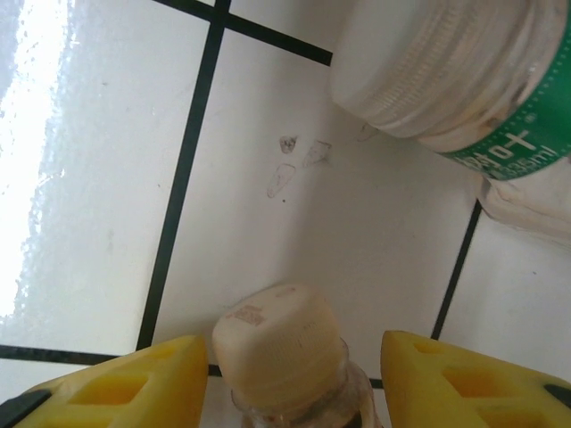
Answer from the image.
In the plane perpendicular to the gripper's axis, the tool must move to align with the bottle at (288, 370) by 0.001 m to the left and 0.002 m down.
